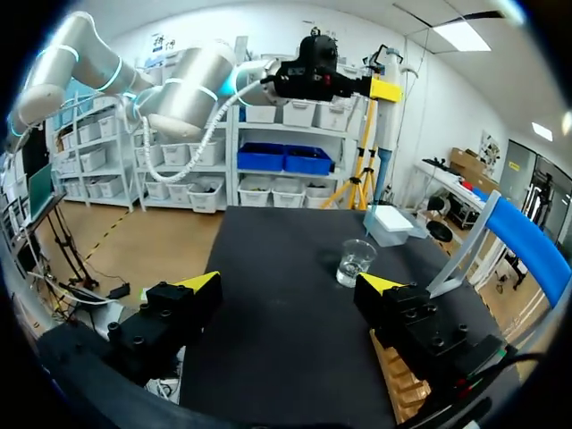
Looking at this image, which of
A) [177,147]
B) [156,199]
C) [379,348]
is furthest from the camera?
[156,199]

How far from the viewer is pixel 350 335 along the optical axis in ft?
0.826

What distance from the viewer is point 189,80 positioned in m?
0.199

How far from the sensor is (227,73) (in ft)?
0.783

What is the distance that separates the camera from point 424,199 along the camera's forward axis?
2422 mm

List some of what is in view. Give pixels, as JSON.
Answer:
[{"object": "beaker", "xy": [356, 262]}]

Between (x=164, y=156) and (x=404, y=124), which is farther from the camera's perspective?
(x=404, y=124)

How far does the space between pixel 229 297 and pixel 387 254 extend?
40.1cm

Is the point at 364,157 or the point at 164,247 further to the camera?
the point at 364,157

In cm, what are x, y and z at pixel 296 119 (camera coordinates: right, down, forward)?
(5.4, -74.0, 144.8)

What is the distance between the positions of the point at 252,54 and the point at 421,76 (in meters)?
2.304

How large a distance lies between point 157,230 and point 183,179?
66.6 cm

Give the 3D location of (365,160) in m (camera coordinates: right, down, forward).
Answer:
(0.980, -0.616, 2.235)

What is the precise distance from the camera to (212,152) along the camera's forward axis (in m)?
1.581

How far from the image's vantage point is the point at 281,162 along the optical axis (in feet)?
5.331

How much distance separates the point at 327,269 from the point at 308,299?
3.71 inches

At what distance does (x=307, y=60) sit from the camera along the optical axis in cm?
20.3

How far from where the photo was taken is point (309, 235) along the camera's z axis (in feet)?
1.643
